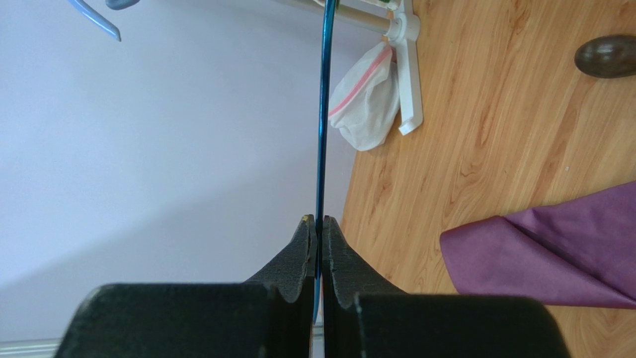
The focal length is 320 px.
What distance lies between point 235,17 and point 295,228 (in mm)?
454

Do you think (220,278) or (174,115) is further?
(220,278)

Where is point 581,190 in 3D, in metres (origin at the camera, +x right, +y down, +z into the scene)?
(0.225, 0.007, 0.276)

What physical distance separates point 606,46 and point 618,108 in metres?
0.05

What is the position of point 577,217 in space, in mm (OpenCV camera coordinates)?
(210, 29, 263)

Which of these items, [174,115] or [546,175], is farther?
[174,115]

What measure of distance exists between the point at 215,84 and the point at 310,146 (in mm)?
223

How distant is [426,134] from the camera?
491 mm

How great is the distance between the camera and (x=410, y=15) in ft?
1.72

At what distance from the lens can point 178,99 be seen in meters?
0.59

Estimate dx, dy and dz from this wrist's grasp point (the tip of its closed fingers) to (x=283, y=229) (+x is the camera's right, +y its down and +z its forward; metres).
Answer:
(-0.089, 0.091, 0.604)

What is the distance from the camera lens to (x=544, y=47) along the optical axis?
1.044 feet

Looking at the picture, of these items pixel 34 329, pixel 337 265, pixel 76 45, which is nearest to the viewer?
pixel 337 265

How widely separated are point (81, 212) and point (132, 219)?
0.09m

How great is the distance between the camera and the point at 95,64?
53.5 centimetres

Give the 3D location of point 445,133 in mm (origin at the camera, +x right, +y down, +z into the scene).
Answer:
(171, -68, 449)

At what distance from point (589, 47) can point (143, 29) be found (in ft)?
1.97

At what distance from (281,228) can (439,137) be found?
1.398 feet

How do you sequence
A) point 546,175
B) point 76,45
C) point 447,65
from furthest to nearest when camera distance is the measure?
1. point 76,45
2. point 447,65
3. point 546,175

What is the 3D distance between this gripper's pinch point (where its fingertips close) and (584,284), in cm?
23.5

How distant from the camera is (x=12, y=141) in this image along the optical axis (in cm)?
55.1

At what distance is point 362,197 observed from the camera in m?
0.68

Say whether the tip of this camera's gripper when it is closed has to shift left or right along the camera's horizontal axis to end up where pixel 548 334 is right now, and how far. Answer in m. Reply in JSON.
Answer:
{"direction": "right", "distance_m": 0.022}

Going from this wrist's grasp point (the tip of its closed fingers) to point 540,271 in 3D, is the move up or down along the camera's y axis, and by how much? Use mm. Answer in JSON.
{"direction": "down", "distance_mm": 59}

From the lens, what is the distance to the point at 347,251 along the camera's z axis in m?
0.10

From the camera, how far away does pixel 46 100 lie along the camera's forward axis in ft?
1.77

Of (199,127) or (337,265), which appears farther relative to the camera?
(199,127)
